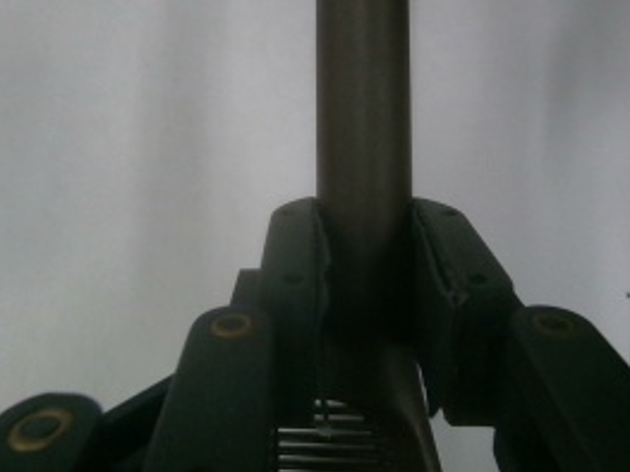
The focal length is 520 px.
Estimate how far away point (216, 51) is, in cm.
18.3
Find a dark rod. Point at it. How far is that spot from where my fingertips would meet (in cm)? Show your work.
Where the fingertips would meet: at (358, 245), depth: about 11.4 cm
Dark rod: at (365, 149), depth: about 8.0 cm
Ahead = object depth - fingertip depth = 8.0 - 11.4 = -3.4 cm
Right of the fingertips: about -0.2 cm
Down from the fingertips: about -1.7 cm
Straight-line distance = sqrt(ahead^2 + right^2 + down^2) = sqrt((-3.4)^2 + (-0.2)^2 + (-1.7)^2) = 3.8 cm
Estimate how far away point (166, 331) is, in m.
0.16
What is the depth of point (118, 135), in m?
0.17
